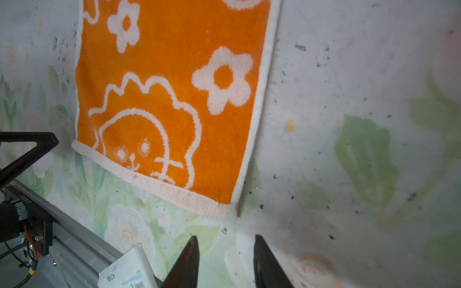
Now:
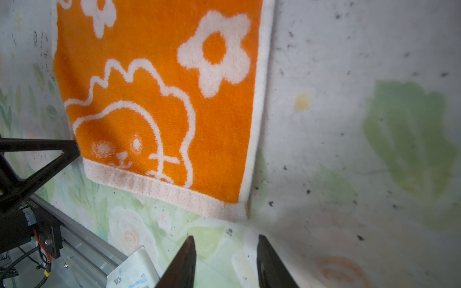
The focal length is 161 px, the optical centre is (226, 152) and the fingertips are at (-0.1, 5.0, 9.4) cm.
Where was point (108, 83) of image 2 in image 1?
[124, 91]
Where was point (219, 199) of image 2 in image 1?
[214, 200]
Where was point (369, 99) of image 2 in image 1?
[339, 128]
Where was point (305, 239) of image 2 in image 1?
[288, 238]
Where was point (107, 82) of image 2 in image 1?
[123, 91]
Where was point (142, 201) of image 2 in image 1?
[144, 200]
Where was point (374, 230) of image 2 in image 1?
[342, 231]
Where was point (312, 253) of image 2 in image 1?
[294, 250]
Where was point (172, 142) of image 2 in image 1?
[178, 149]
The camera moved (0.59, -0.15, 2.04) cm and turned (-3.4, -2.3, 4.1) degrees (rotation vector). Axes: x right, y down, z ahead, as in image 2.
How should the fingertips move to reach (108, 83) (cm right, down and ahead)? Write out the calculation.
Same point in image 1: (124, 91)
Lens distortion: small
Without the rotation = (124, 91) rotated by (3.4, 2.3, -4.1) degrees = (126, 89)
Parallax in x = 126 − 108 = 18 px
Pixels from centre = 126 − 226 = -100 px
Depth = (focal length × move right − pixels from centre × move ahead) / parallax = (161 × 0.59 − (-100) × 2.04) / 18 = (94.99 − (-204)) / 18 = 298.99 / 18 = 16.6 cm
Right of the camera ≈ -12.1 cm
Down from the camera ≈ -6.7 cm
Offset = (right, down, depth) − fingertips = (-12.1, -6.7, 16.6) − (-0.1, 5.0, 9.4) = (-12.0, -11.7, 7.2) cm
Would closing now pinch that exact spot? no
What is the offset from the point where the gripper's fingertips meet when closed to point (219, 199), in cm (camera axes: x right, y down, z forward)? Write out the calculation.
Same point in image 1: (214, 200)
Lens distortion: small
Without the rotation = (214, 200) rotated by (3.4, 2.3, -4.1) degrees = (224, 190)
Parallax in y = 190 − 199 = -9 px, too small to triangulate
Depth by eye ≈ 12.0 cm
Right of the camera ≈ -0.5 cm
Down from the camera ≈ 3.3 cm
Offset = (right, down, depth) − fingertips = (-0.5, 3.3, 12.0) − (-0.1, 5.0, 9.4) = (-0.4, -1.7, 2.6) cm
Would closing now pinch that exact spot? no
